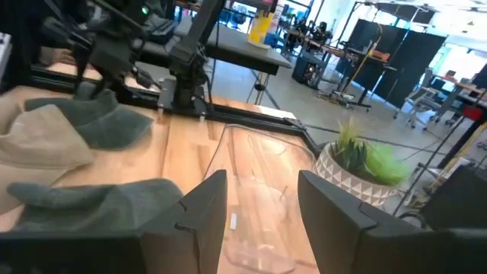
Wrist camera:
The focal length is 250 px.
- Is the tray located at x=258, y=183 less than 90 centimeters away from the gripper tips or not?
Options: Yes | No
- Yes
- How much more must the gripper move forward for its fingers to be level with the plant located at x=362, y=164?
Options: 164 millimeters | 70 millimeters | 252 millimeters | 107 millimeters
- 252 millimeters
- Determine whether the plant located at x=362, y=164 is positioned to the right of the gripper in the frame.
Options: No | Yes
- Yes
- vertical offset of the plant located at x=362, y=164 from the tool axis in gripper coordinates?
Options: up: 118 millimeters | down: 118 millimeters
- down: 118 millimeters
